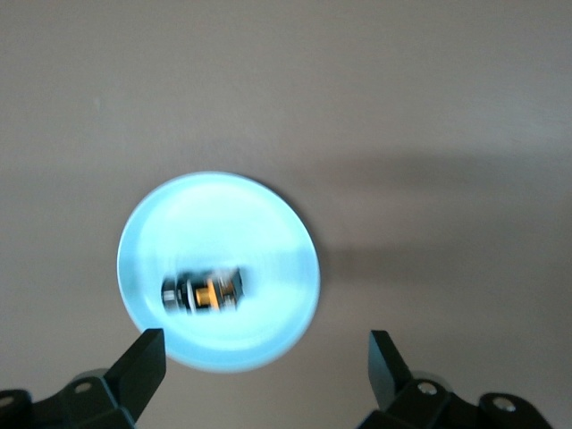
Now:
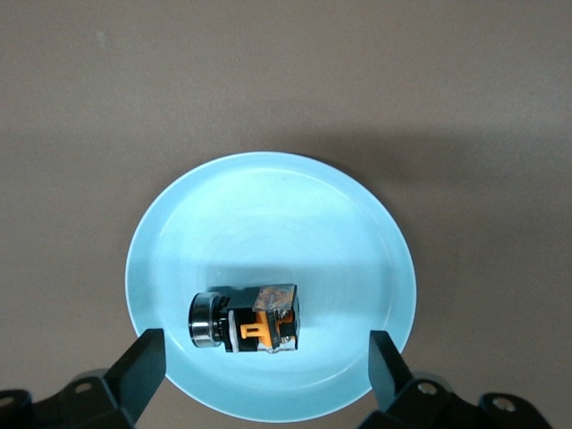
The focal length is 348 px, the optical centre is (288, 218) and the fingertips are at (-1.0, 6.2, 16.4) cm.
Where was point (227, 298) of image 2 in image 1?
[187, 276]
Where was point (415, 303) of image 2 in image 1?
[319, 275]
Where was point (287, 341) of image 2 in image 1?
[229, 305]
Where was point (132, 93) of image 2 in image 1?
[119, 138]
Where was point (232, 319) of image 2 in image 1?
[190, 290]
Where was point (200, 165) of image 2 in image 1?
[165, 184]
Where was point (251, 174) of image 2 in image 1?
[201, 189]
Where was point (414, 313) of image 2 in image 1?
[319, 282]
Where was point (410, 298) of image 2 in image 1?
[314, 272]
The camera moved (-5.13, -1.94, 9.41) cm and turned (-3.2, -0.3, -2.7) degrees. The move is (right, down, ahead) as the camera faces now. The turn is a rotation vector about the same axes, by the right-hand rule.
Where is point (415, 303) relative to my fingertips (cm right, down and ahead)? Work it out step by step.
Match in image 1: (319, 275)
Lens distortion: small
Corrected for the turn = (319, 275) rotated by (3.2, 0.3, 2.7) degrees = (318, 257)
Parallax in x = 318 − 415 = -97 px
Pixels from centre = 318 − 288 = 30 px
Depth = (focal length × move right − pixels from centre × move ahead) ÷ parallax = (348 × (-5.13) − 30 × 9.41) ÷ (-97) = (-1785.24 − 282.3) ÷ (-97) = -2067.54 ÷ (-97) = 21.3 cm
Right of the camera = (x − centre x) × depth ÷ focal length = (415 − 288) × 21.3 ÷ 348 = 7.8 cm
Down from the camera = (y − centre y) × depth ÷ focal length = (303 − 218) × 21.3 ÷ 348 = 5.2 cm
From the fingertips = (right, down, depth) − fingertips = (7.8, 5.2, 21.3) − (-1.0, 6.2, 16.4) = (8.8, -1.0, 4.9) cm
Between the fingers? no
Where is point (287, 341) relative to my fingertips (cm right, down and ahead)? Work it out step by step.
Match in image 1: (229, 305)
Lens distortion: small
Corrected for the turn = (229, 305) rotated by (3.2, 0.3, 2.7) degrees = (228, 282)
Parallax in x = 228 − 287 = -59 px
Pixels from centre = 228 − 288 = -60 px
Depth = (focal length × move right − pixels from centre × move ahead) ÷ parallax = (348 × (-5.13) − (-60) × 9.41) ÷ (-59) = (-1785.24 − (-564.6)) ÷ (-59) = -1220.64 ÷ (-59) = 20.7 cm
Right of the camera = (x − centre x) × depth ÷ focal length = (287 − 288) × 20.7 ÷ 348 = -0.1 cm
Down from the camera = (y − centre y) × depth ÷ focal length = (341 − 218) × 20.7 ÷ 348 = 7.3 cm
From the fingertips = (right, down, depth) − fingertips = (-0.1, 7.3, 20.7) − (-1.0, 6.2, 16.4) = (0.9, 1.1, 4.3) cm
Between the fingers? no
